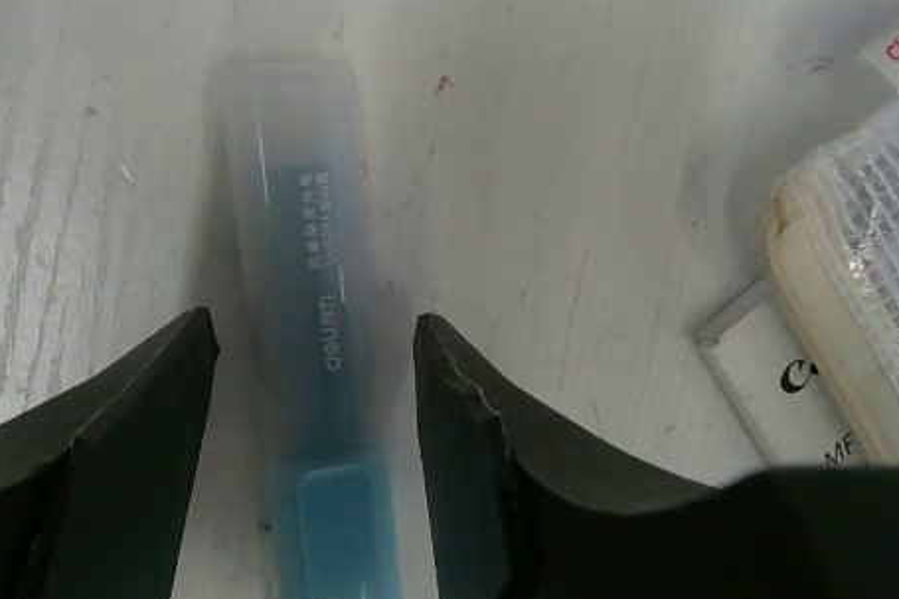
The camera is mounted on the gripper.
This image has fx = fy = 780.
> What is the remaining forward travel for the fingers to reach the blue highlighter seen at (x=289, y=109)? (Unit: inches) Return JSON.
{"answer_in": 1.2}
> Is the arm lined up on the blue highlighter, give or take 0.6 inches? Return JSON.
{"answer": false}
